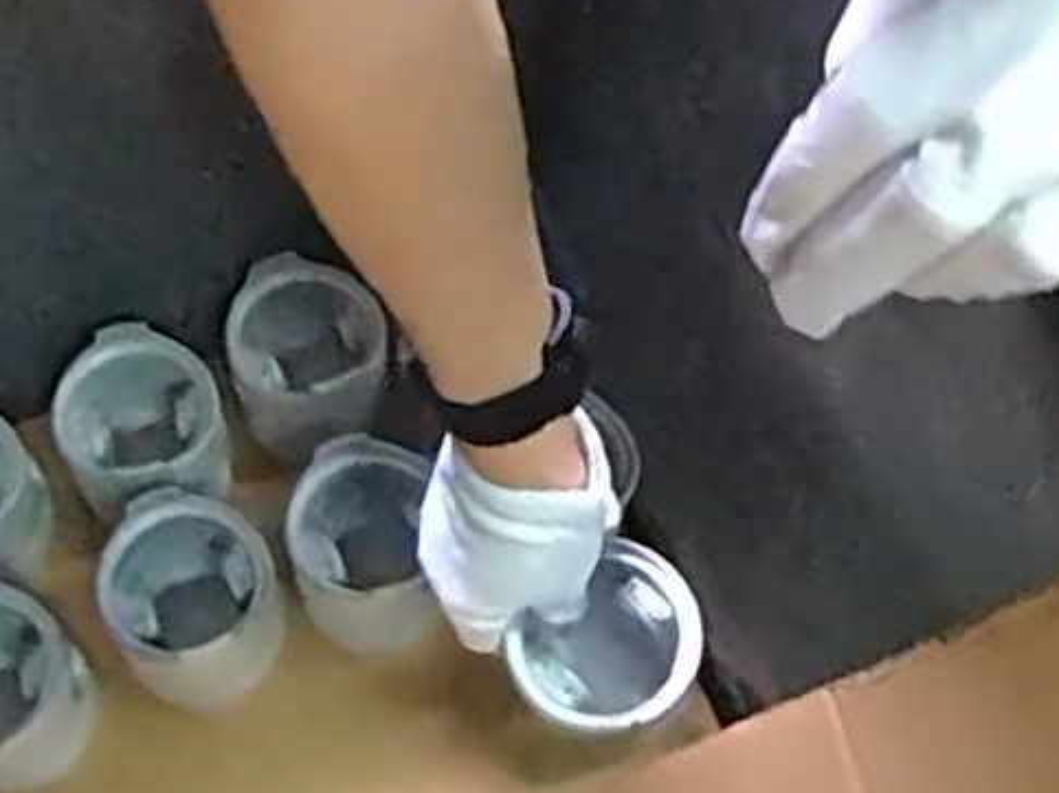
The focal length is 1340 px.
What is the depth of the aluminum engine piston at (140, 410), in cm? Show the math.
Opposite edges: (114, 323), (114, 520)
Actual size ≈ 10.5 cm
Size in pixels = 520 - 323 = 197 px
Distance from the camera = focal length · actual size / size in pixels = 1340 · 10.5 / 197 = 71.4 cm
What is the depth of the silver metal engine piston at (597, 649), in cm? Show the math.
Opposite edges: (533, 713), (685, 578)
Actual size ≈ 9.3 cm
Size in pixels = √((685 - 533)² + (713 - 578)²) = 203 px
Distance from the camera = focal length · actual size / size in pixels = 1340 · 9.3 / 203 = 61.4 cm
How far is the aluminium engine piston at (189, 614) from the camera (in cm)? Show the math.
Opposite edges: (189, 492), (191, 711)
Actual size ≈ 11.1 cm
Size in pixels = √((191 - 189)² + (711 - 492)²) = 219 px
Distance from the camera = focal length · actual size / size in pixels = 1340 · 11.1 / 219 = 67.9 cm
